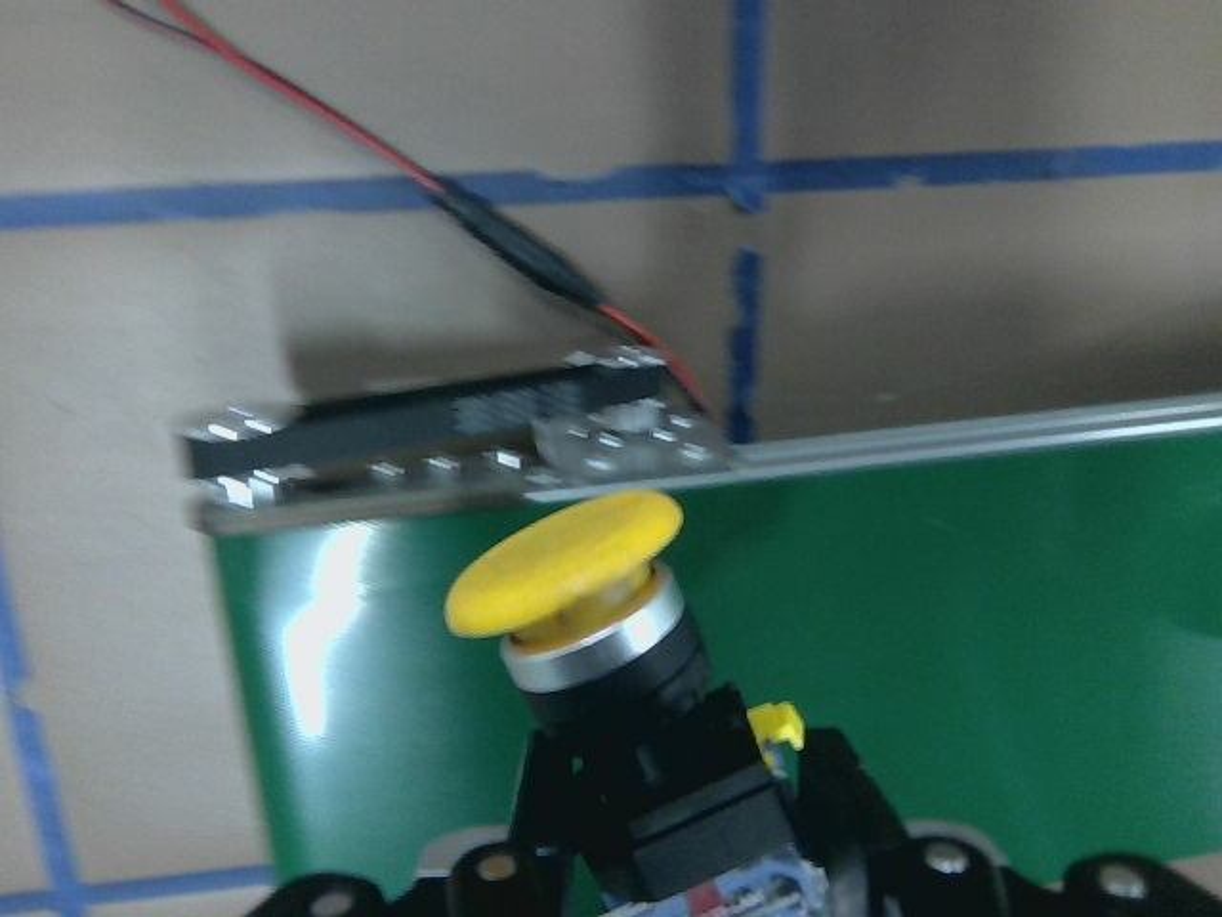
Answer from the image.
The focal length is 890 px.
Operator: Along its longest axis, how long is the yellow-capped button at pixel (x=569, y=572)? Answer in a sentence.
Robot: I'd guess 4.2 cm.
Operator: Depth of the yellow-capped button at pixel (x=569, y=572) from the viewer? Tell me briefly.
Robot: 14.1 cm, roughly.
